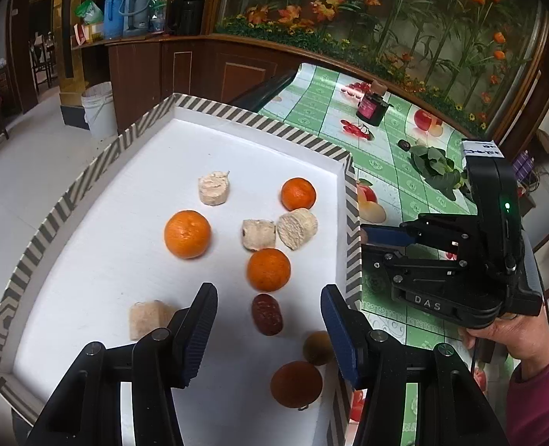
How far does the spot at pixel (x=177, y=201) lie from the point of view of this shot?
About 195 millimetres
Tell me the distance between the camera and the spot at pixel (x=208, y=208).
About 200 millimetres
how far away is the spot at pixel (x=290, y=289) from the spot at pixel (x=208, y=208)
About 97 millimetres
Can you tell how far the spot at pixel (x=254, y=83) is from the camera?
About 1155 millimetres
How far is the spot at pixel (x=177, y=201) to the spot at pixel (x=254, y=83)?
About 1221 millimetres
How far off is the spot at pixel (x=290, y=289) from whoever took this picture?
About 176 millimetres
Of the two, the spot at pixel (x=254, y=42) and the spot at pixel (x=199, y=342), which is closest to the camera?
The spot at pixel (x=199, y=342)
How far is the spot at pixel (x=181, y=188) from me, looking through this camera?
About 205 millimetres
